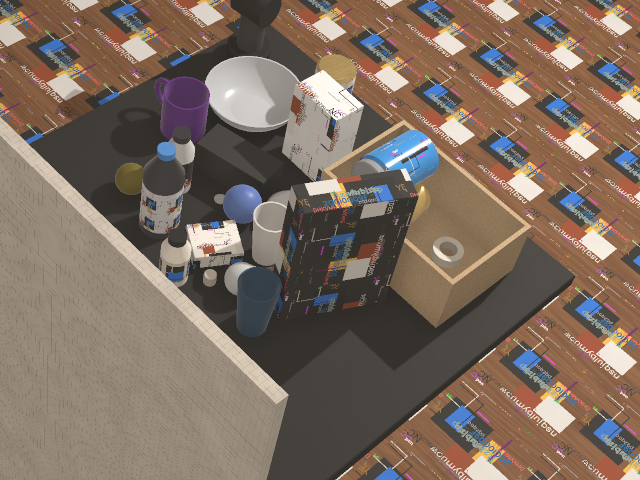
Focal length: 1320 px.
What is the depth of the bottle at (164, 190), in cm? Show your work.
Actual span ≈ 6.4 cm
Opposite edges: (142, 188), (182, 192)
Span in pixels = √((182 - 142)² + (192 - 188)²) = 40 px
Depth = focal length × actual span / span in pixels = 1320 × 6.4 / 40 = 211.2 cm
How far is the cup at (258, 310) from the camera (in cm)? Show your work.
Actual span ≈ 11.4 cm
Opposite edges: (258, 335), (259, 267)
Span in pixels = √((259 - 258)² + (335 - 267)²) = 68 px
Depth = focal length × actual span / span in pixels = 1320 × 11.4 / 68 = 221.3 cm
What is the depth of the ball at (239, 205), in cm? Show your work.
Actual span ≈ 6.2 cm
Opposite edges: (232, 219), (249, 186)
Span in pixels = √((249 - 232)² + (219 - 186)²) = 37 px
Depth = focal length × actual span / span in pixels = 1320 × 6.2 / 37 = 221.2 cm
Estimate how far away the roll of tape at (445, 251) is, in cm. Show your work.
Actual span ≈ 5.3 cm
Opposite edges: (432, 247), (461, 257)
Span in pixels = √((461 - 432)² + (257 - 247)²) = 31 px
Depth = focal length × actual span / span in pixels = 1320 × 5.3 / 31 = 225.7 cm
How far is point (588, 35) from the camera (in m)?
3.778
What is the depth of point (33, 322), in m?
1.983
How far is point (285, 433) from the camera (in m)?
2.020
